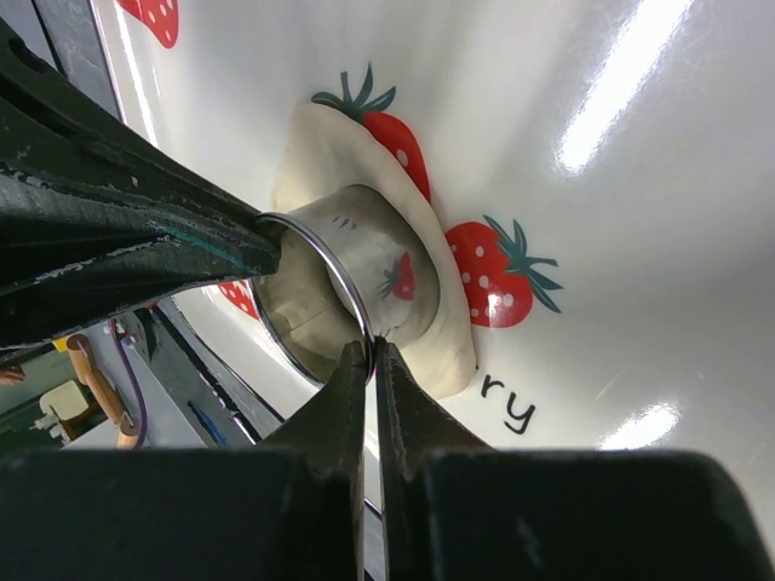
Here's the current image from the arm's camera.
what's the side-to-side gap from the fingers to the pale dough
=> I'd say 1.3 centimetres left.
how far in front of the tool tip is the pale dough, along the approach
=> Something like 5.6 centimetres.
